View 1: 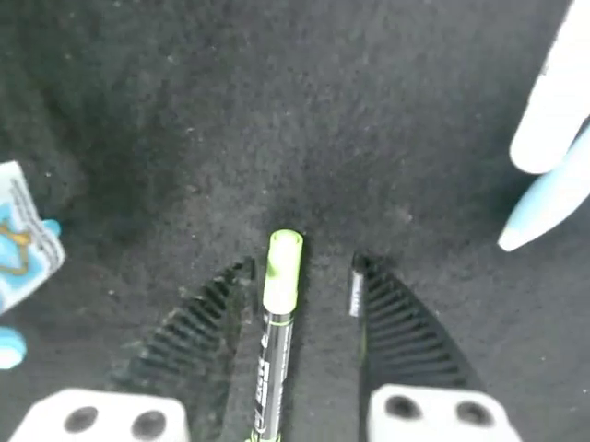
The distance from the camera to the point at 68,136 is 10.7cm.
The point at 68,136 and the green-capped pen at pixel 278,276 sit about 6.8cm from each other.
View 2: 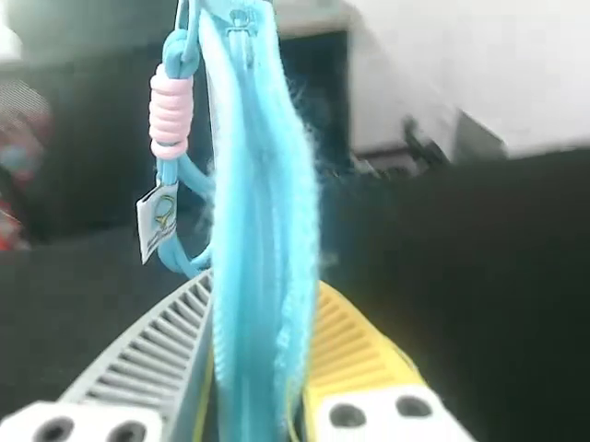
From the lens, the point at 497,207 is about 38.9cm away.
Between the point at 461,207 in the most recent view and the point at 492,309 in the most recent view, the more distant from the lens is the point at 461,207 in the most recent view.
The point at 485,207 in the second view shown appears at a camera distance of 39.2cm.
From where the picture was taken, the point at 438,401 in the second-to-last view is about 7.6cm away.
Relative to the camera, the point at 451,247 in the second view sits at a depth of 37.2cm.
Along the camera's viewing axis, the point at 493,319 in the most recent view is 32.6cm out.
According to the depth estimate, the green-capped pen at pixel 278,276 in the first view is 12.4cm from the camera.
